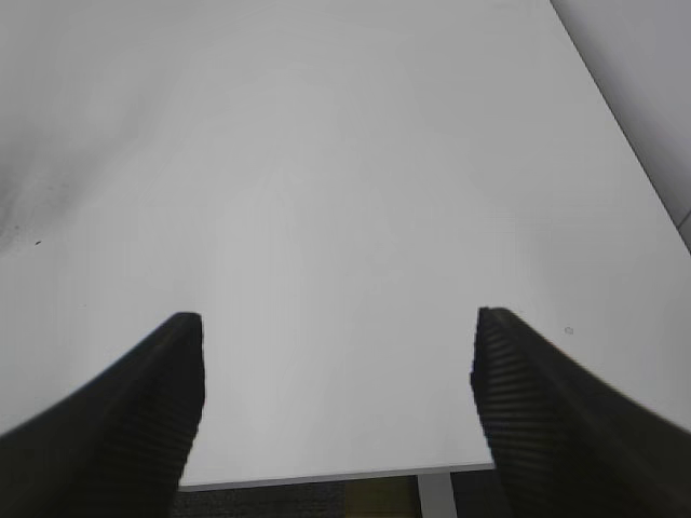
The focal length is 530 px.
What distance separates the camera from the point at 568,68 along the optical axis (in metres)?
0.552

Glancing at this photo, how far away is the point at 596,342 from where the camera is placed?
36.8 cm

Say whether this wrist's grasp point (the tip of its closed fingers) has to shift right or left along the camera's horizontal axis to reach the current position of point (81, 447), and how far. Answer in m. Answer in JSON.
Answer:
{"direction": "left", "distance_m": 0.034}

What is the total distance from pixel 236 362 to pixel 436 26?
0.435 meters

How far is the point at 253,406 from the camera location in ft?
1.118

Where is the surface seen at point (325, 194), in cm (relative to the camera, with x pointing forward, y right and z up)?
(44.7, -1.9, 3.8)

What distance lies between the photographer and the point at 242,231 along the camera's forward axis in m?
0.424

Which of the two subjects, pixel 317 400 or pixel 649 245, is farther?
pixel 649 245

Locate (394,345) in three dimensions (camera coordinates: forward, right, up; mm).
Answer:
(366, 32, -74)

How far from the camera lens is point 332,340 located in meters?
0.368

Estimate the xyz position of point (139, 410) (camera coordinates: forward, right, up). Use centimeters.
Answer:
(8.6, -3.4, -2.8)

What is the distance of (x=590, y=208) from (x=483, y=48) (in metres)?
0.230

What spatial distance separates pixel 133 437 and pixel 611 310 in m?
0.375

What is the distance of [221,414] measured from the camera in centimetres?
33.7

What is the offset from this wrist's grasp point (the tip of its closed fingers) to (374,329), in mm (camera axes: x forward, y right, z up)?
(252, 20, -38)

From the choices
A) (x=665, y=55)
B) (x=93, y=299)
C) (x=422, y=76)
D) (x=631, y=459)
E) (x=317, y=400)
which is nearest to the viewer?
(x=631, y=459)

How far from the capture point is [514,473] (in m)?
0.100

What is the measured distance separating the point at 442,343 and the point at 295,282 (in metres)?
0.116

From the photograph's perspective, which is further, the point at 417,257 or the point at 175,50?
the point at 175,50

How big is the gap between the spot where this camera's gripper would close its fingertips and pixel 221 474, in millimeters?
238

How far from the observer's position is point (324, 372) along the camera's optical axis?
0.354m

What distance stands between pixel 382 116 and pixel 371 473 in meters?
0.319

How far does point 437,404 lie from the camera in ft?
1.123

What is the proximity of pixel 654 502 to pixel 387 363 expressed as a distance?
0.307 metres

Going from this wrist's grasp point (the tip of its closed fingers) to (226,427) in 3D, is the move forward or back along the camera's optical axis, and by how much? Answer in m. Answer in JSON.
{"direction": "forward", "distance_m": 0.212}

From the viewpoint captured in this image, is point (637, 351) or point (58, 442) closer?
point (58, 442)

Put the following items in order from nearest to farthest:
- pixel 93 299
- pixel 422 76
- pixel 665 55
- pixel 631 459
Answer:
pixel 631 459
pixel 93 299
pixel 665 55
pixel 422 76
